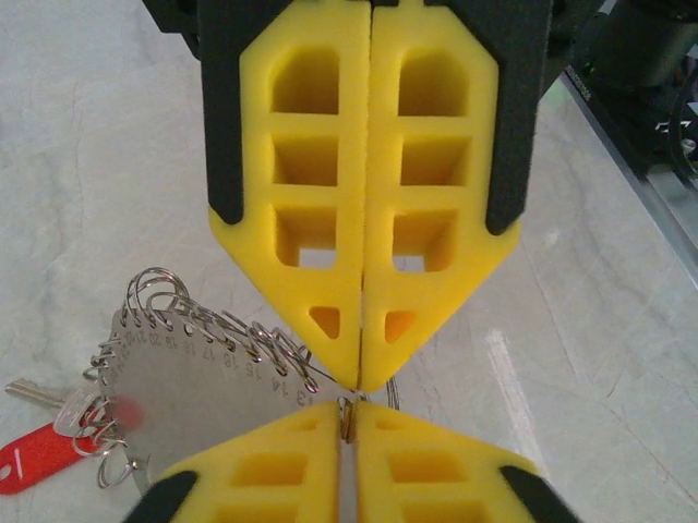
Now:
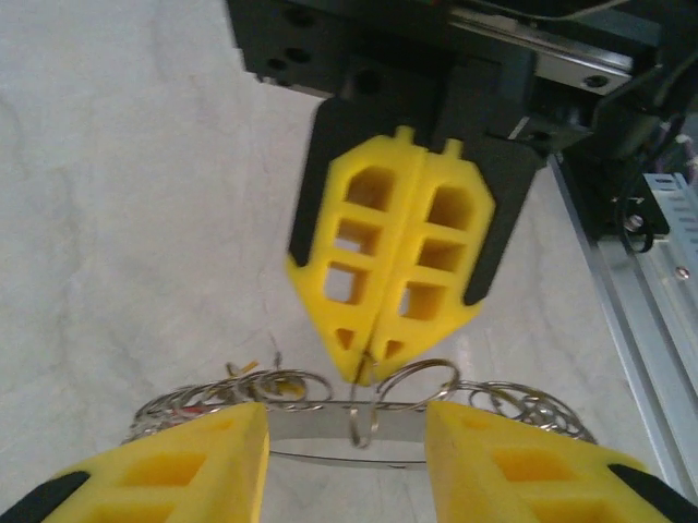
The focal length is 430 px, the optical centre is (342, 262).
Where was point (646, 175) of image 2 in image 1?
[689, 104]
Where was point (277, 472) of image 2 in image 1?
hidden
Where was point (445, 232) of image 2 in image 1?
moved
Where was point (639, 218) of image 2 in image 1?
[691, 141]
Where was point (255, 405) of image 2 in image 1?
on the gripper
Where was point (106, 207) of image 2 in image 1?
[93, 187]
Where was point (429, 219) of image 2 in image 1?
moved
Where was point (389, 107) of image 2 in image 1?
moved
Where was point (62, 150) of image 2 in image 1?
[45, 136]
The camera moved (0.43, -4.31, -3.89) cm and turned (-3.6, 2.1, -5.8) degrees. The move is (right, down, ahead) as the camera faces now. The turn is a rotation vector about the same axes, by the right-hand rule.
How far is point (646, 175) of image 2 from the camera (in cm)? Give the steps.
Same point in image 1: (689, 104)
Lens distortion: small
Without the rotation = (689, 104) rotated by (3.6, -2.1, 5.8) degrees = (686, 113)
Shift in y = 113 - 175 = -62 px
Pixels from centre = 113 - 262 = -149 px
Depth = (focal length · move down - pixels from centre · move ahead) / shift = (430 · (-4.31) - (-149) · (-3.89)) / (-62) = (-1853.3 - 579.61) / (-62) = -2432.91 / (-62) = 39.2 cm
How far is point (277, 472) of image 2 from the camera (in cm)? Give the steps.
Same point in image 1: hidden, so can't triangulate
Depth ≈ 23.4 cm
